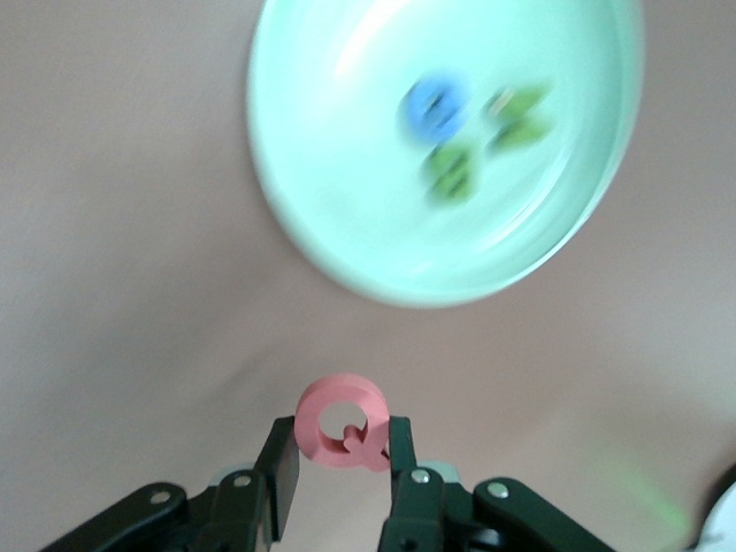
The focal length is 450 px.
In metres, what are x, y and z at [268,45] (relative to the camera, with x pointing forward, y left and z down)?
(0.186, 0.043, -0.098)

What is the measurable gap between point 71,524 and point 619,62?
1.315 ft

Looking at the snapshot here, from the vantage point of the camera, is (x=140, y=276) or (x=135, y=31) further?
(x=140, y=276)

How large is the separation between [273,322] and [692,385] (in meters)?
0.35

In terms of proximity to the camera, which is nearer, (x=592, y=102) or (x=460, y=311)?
(x=592, y=102)

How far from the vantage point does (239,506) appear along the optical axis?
10.4 centimetres

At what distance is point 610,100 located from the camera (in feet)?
0.78

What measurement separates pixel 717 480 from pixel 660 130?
35.9cm

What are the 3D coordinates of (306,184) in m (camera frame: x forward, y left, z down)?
(0.215, 0.031, -0.045)

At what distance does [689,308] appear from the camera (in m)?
0.34

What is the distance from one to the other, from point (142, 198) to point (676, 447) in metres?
0.46

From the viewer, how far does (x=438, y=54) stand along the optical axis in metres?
0.22

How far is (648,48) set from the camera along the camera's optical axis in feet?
0.84

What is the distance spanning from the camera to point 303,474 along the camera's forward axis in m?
0.29

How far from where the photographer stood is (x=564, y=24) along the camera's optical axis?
229mm

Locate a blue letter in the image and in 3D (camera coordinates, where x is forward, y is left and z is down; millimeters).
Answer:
(436,106), at (221, -33, -85)

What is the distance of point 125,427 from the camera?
249 mm

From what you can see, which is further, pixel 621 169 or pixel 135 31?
pixel 621 169
